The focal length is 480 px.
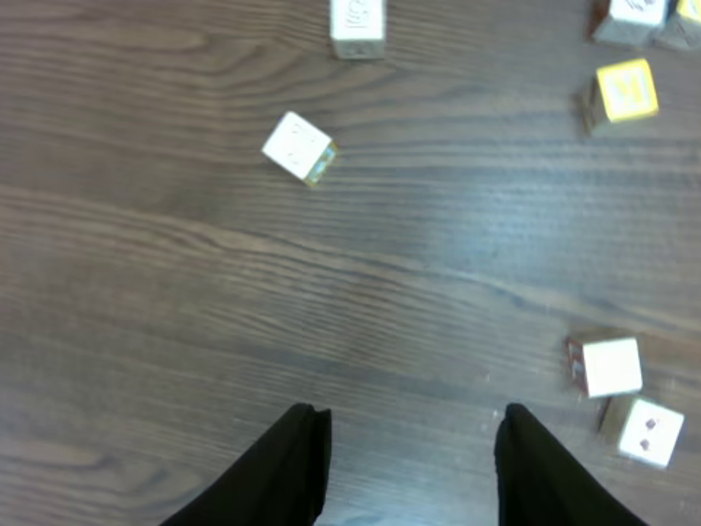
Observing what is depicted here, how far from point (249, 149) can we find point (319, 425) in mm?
257

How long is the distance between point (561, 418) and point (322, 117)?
246mm

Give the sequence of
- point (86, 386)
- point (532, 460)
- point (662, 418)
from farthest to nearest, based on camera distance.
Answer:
point (86, 386), point (662, 418), point (532, 460)

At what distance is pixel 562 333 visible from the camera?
0.943ft

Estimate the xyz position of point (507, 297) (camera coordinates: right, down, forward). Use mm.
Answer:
(100, 22, 292)

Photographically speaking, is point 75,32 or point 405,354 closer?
point 405,354

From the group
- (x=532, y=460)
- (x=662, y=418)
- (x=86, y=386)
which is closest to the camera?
(x=532, y=460)

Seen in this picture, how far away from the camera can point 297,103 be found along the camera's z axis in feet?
1.025

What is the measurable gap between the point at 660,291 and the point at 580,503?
28.0 centimetres

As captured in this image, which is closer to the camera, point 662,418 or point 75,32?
point 662,418

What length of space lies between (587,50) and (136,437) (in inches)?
15.15

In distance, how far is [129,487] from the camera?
0.323 meters

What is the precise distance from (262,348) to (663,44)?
0.322 m

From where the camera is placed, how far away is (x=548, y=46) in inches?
11.47

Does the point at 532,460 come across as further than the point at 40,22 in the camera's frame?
No

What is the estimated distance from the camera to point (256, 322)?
0.314 m

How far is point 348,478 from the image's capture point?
11.98 inches

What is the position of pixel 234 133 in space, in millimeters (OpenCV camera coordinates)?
(-75, -84, 317)

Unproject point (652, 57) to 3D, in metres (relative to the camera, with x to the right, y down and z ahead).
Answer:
(0.192, -0.131, 0.282)

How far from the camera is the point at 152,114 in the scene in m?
0.325

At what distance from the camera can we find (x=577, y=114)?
0.946 feet

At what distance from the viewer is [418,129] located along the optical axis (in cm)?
30.2

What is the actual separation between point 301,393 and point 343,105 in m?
0.187
